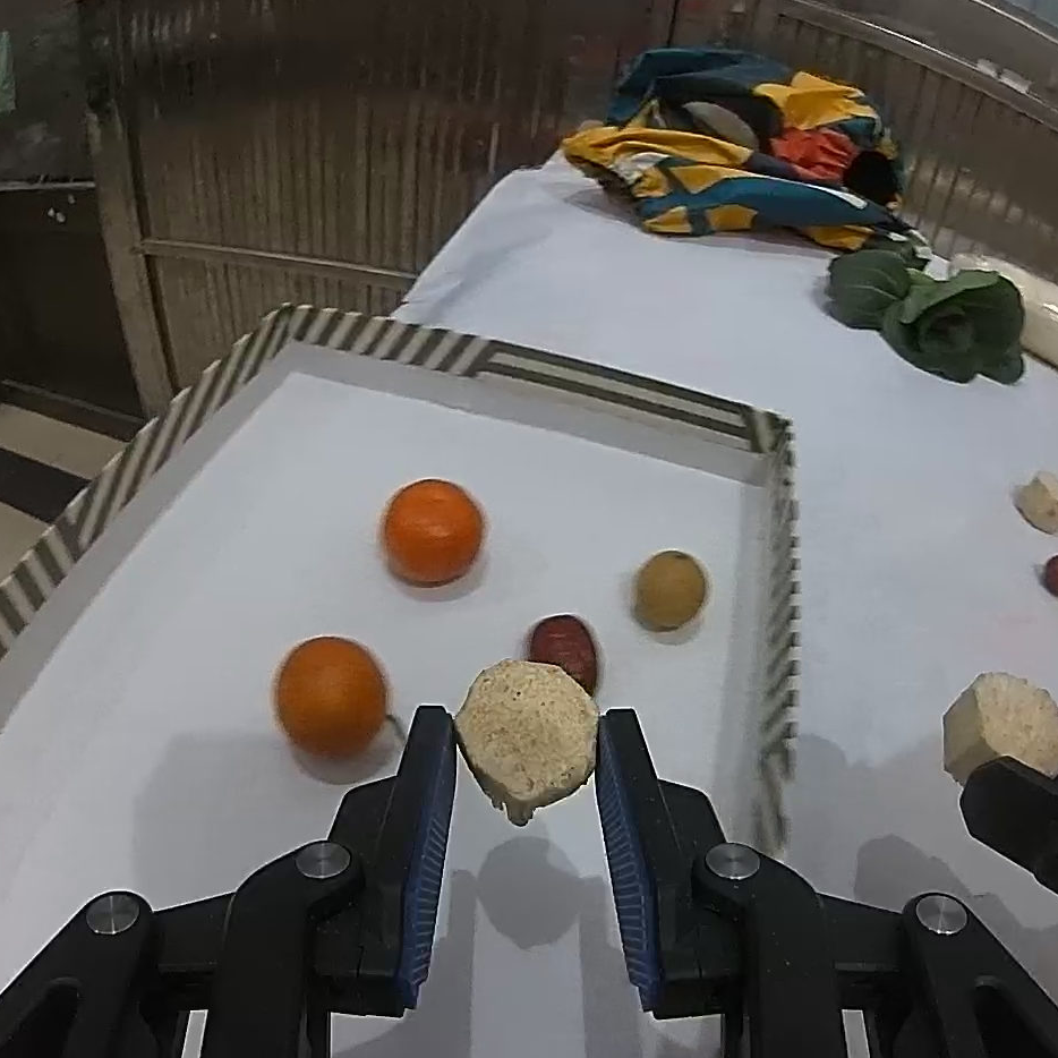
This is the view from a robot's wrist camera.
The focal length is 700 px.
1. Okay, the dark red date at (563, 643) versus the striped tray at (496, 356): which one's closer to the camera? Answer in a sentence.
Out of the dark red date at (563, 643) and the striped tray at (496, 356), closest to the camera is the dark red date.
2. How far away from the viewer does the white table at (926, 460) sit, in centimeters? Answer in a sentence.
In this image, the depth of the white table at (926, 460) is roughly 32.2 centimeters.
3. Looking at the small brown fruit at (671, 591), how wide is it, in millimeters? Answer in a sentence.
The real width of the small brown fruit at (671, 591) is roughly 26 millimeters.
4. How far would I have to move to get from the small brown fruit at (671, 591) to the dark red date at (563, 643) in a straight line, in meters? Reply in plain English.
Straight-line distance, the small brown fruit at (671, 591) to the dark red date at (563, 643): 0.041 meters.
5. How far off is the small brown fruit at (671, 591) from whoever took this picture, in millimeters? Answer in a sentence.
The small brown fruit at (671, 591) sits 217 millimeters from the camera.
